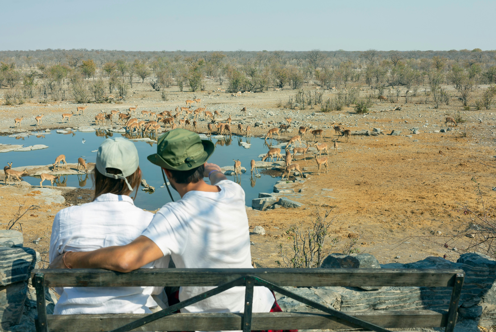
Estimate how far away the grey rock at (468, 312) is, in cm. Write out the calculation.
Opposite edges: (458, 312), (482, 309)
True size: about 22.1 cm
Size in the image = sqrt((482 - 458)^2 + (312 - 309)^2) = 24 px
Focal length: about 380 px
Depth = focal length * true size / size in the image = 380 * 22.1 / 24 = 349.9 cm
